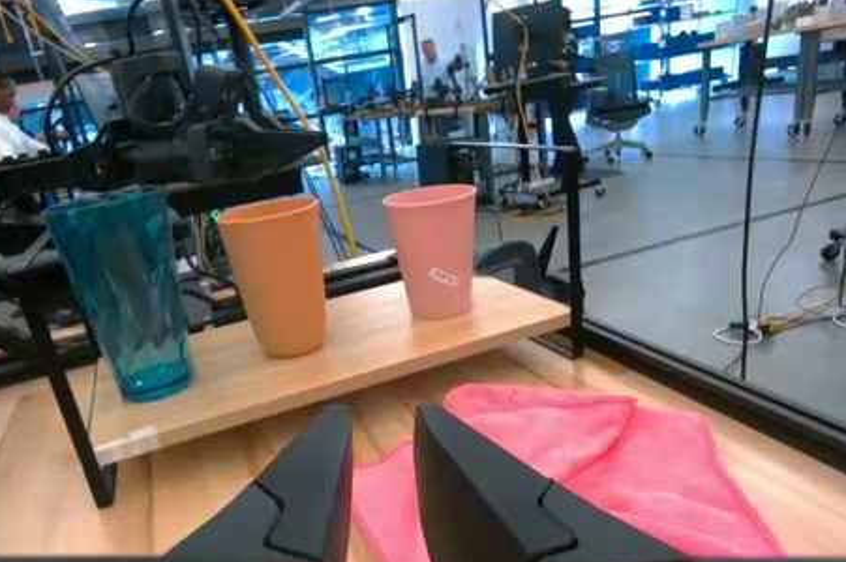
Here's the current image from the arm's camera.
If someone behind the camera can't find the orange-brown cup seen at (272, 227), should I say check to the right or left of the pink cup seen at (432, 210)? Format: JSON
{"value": "left"}
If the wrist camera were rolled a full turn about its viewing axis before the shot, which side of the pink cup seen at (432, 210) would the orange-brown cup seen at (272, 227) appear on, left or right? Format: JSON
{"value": "left"}
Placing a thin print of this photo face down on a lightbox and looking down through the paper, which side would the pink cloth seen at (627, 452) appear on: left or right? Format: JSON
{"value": "left"}
